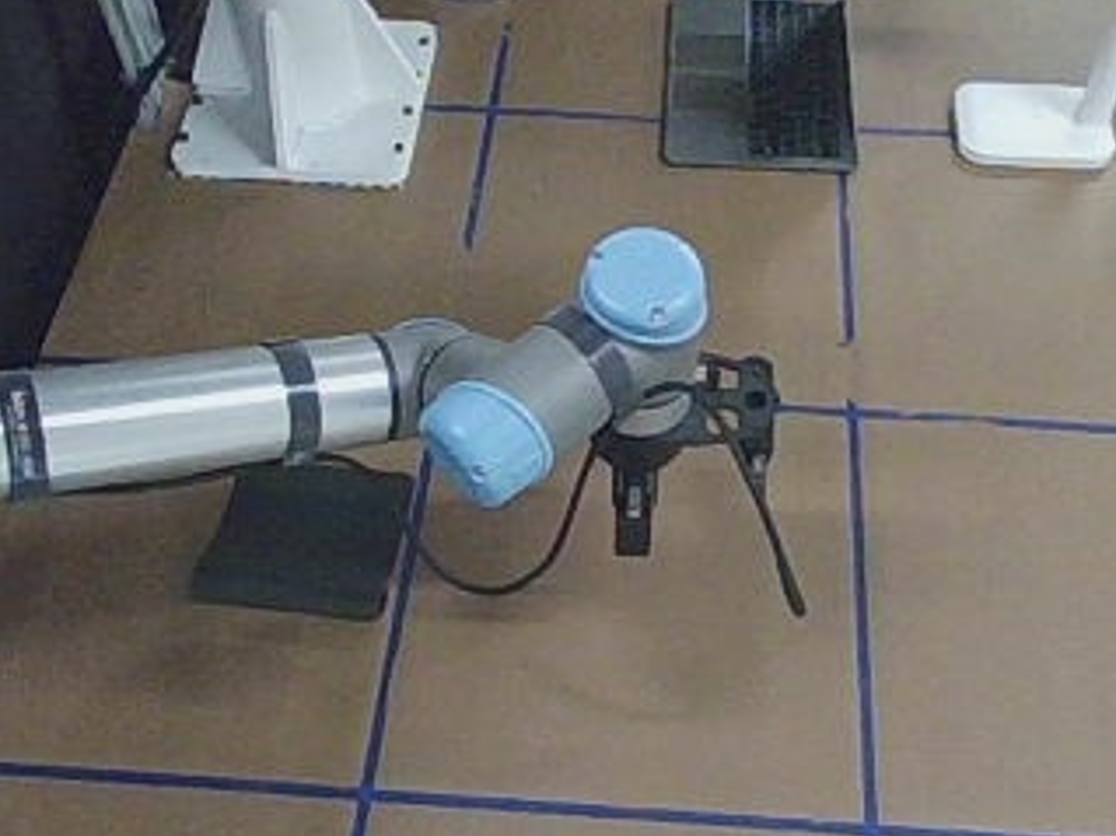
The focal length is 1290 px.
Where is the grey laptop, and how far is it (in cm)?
(708, 106), 147.5 cm
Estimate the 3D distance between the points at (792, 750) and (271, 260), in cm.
73.2
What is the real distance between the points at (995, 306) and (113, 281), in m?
0.904
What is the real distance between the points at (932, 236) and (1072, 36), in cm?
39.0
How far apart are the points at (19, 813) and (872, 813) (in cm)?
67.0
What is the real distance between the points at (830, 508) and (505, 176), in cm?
52.9
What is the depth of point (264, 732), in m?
1.056
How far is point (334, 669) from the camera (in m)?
1.085
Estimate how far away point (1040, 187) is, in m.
1.414
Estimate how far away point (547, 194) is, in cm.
140.4
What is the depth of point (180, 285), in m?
1.332
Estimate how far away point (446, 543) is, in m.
1.155
